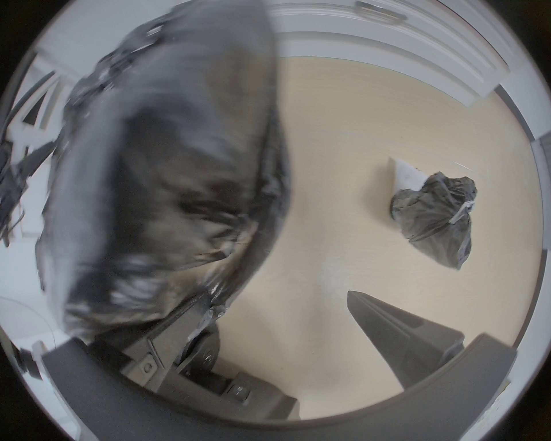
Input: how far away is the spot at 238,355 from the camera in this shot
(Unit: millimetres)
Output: About 263 millimetres from the camera.
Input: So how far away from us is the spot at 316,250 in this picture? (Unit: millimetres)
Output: Around 245 millimetres.
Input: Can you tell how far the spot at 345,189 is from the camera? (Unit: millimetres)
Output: The depth is 241 millimetres.
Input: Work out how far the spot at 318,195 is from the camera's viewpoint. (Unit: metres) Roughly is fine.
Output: The depth is 0.25 metres.
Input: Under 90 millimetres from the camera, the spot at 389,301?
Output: no
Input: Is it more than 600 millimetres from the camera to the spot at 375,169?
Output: no
